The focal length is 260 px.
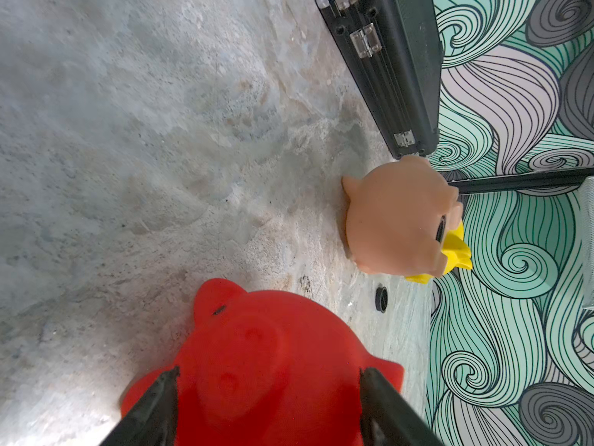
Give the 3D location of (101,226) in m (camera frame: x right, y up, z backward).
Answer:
(-0.094, -0.001, -0.113)

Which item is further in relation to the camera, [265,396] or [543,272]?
[543,272]

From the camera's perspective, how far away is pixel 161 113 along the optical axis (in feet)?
0.456

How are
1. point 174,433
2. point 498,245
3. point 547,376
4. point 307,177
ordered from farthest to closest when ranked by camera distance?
1. point 498,245
2. point 547,376
3. point 307,177
4. point 174,433

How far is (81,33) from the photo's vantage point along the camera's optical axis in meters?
0.109

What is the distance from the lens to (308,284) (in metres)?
0.259

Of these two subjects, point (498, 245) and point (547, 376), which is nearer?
point (547, 376)

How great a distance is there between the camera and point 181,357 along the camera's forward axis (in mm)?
98

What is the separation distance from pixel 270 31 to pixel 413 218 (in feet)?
0.658

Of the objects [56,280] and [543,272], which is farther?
[543,272]

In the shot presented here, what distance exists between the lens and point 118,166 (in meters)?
0.120

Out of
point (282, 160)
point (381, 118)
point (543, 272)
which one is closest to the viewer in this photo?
point (282, 160)

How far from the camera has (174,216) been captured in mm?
144

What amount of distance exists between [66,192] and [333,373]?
130 millimetres

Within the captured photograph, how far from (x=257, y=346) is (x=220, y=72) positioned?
16.5 cm

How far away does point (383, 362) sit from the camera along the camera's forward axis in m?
0.106

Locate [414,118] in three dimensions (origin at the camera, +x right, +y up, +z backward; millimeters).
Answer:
(160, 135, -389)

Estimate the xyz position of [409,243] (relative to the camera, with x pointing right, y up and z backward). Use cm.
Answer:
(10.5, -1.9, -26.5)

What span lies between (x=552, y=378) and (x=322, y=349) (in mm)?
860

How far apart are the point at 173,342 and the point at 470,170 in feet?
3.062

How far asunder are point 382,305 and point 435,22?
0.431 meters

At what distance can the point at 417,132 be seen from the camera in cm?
41.1

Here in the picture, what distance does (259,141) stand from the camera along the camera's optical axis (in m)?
0.204
